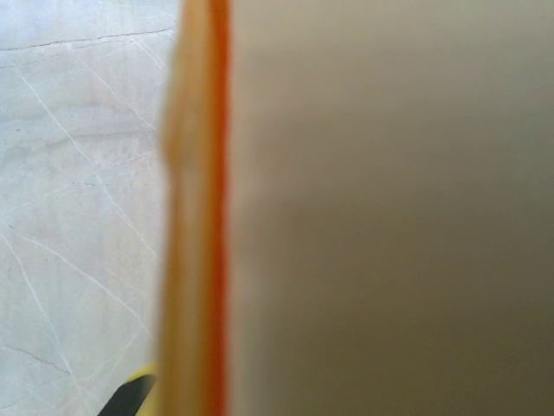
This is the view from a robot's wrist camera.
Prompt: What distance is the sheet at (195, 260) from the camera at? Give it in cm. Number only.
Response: 11.2

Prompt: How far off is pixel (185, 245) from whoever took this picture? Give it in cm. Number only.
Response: 11.4

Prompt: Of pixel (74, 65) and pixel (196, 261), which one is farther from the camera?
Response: pixel (74, 65)

